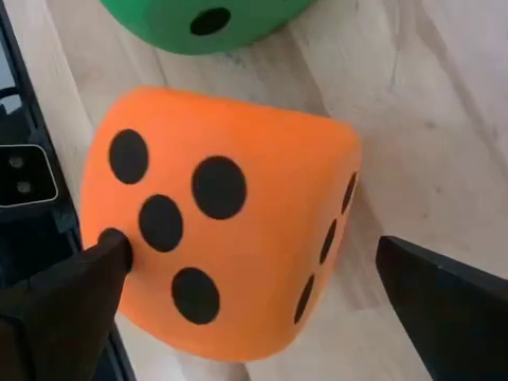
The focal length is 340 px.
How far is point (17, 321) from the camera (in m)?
0.06
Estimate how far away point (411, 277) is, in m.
0.09
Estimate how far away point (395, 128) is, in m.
0.14
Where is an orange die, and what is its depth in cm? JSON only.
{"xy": [216, 221], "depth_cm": 9.2}
